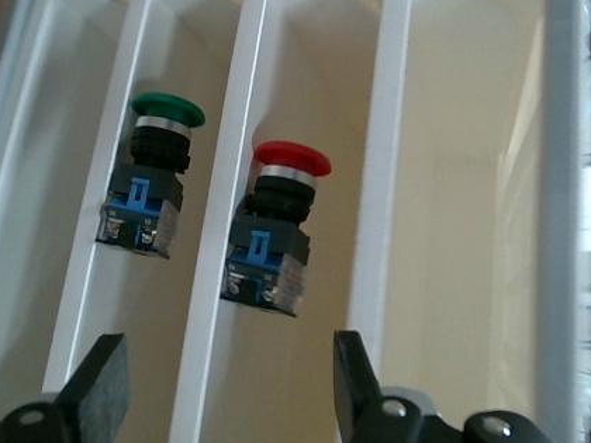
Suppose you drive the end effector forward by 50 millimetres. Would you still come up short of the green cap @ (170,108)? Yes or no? yes
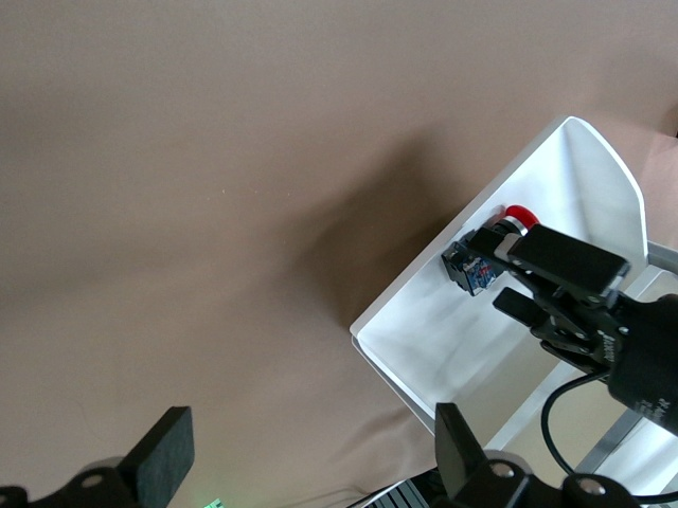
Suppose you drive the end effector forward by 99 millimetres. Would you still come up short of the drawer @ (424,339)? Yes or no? yes
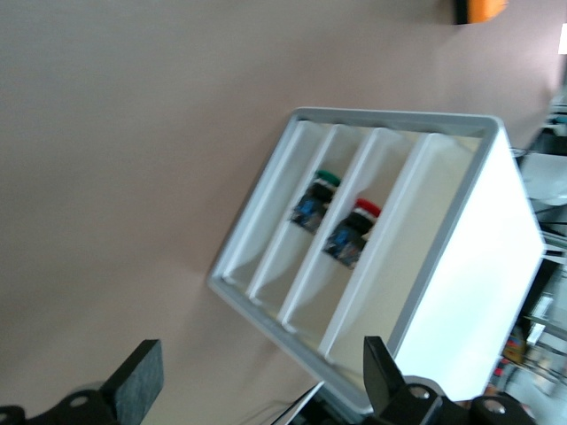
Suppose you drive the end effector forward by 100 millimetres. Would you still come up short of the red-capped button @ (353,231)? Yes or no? yes
